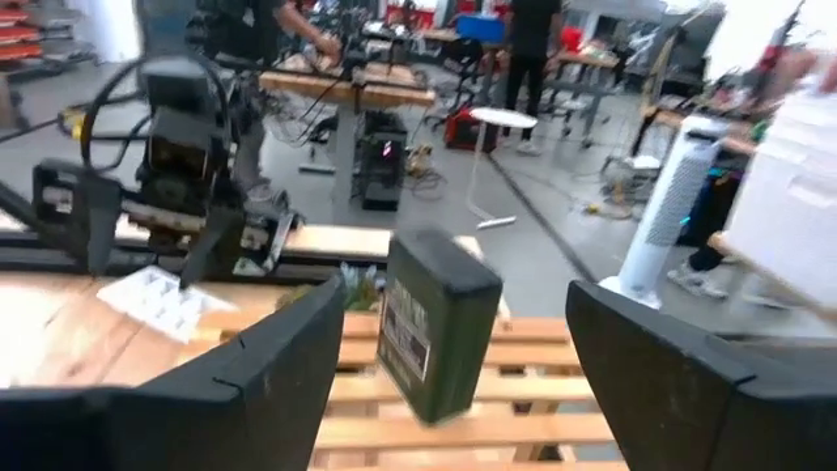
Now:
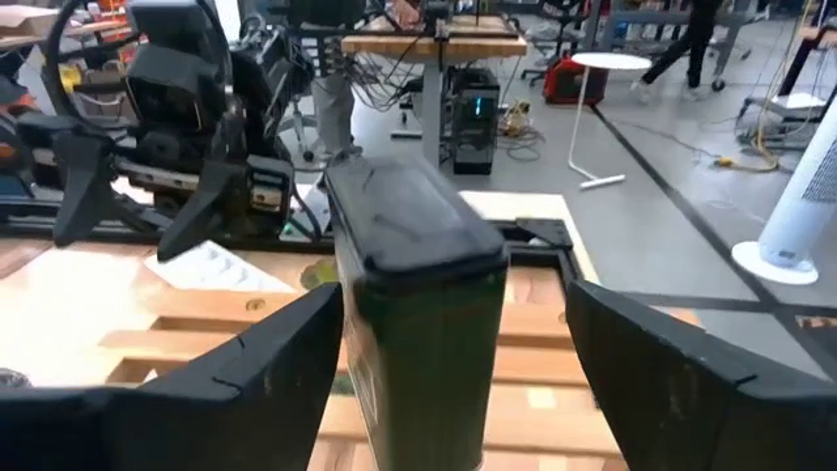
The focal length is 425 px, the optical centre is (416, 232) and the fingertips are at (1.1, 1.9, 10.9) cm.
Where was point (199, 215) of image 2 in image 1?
[207, 252]
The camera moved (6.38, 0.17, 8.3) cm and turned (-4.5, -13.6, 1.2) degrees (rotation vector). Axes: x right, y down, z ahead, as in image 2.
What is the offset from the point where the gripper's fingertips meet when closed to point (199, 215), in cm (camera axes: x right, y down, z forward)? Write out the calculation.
In image 1: (207, 252)
Lens distortion: small
With the camera's turn undone = (207, 252) rotated by (4.5, 13.6, -1.2) degrees = (321, 221)
Shift in x = 321 − 199 = 122 px
Pixels from centre = 321 − 416 = -95 px
Depth = (focal length × move right − pixels from centre × move ahead) ÷ shift = (425 × 6.38 − (-95) × 8.3) ÷ 122 = (2711.5 − (-788.5)) ÷ 122 = 3500 ÷ 122 = 28.7 cm
Right of the camera ≈ -14.8 cm
Down from the camera ≈ -1.2 cm
Offset = (right, down, depth) − fingertips = (-14.8, -1.2, 28.7) − (1.1, 1.9, 10.9) = (-15.9, -3.1, 17.8) cm
Is that point where the fingertips would close? no
